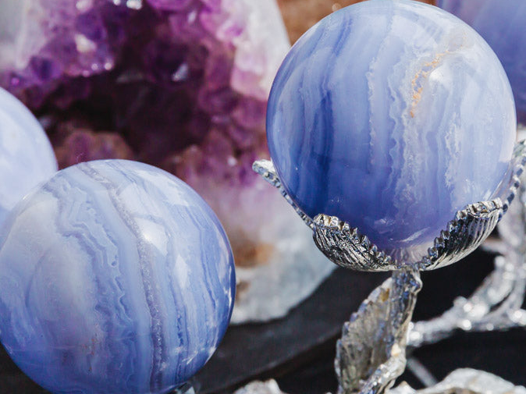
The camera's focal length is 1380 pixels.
How far does the banded blue agate sphere at 392,122 lie from the point of view of this shot? Reply in plain English. -> The depth is 26.5 centimetres.
need width of the banded blue agate sphere at 392,122
Reply in plain English. -> My estimate is 4.8 centimetres.
